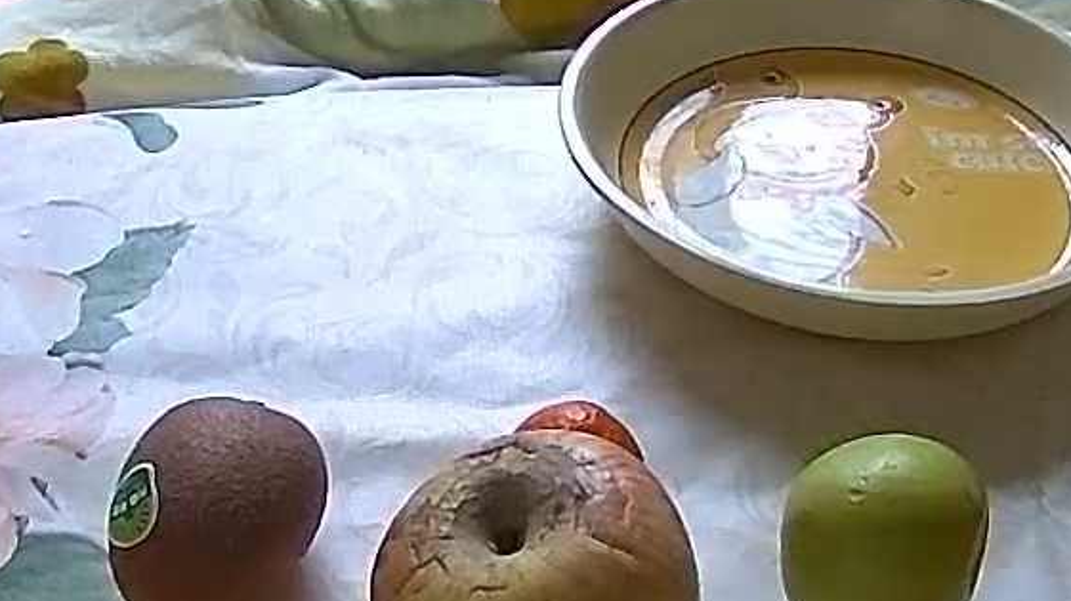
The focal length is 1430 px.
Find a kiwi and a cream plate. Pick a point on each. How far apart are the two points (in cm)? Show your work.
Kiwi: pixel (218, 504), depth ≈ 32.5 cm
Cream plate: pixel (684, 31), depth ≈ 49.6 cm
Difference in the image plane ≈ 20.3 cm
Depth difference = 49.6 − 32.5 = 17.1 cm
Straight-line distance = √(difference in the image plane² + depth difference²) = √(20.3² + 17.1²) = 26.5 cm
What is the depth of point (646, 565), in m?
0.283
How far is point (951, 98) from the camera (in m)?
0.488
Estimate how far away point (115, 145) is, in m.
0.497
